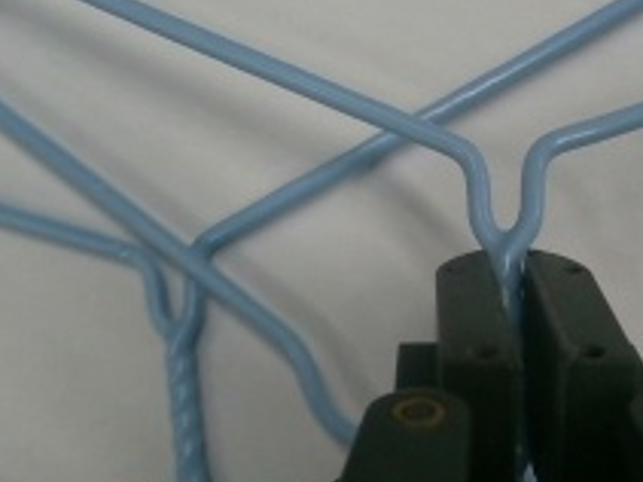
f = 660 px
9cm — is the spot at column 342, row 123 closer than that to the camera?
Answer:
No.
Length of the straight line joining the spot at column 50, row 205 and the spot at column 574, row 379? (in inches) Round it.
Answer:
It comes to 5in.
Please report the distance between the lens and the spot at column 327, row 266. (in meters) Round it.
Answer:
Looks like 0.15m.
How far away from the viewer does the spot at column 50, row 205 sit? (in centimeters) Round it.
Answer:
Somewhere near 16cm.
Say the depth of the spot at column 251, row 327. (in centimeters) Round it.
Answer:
The camera is 15cm from the spot at column 251, row 327.
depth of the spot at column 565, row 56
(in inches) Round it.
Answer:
Approximately 6in.
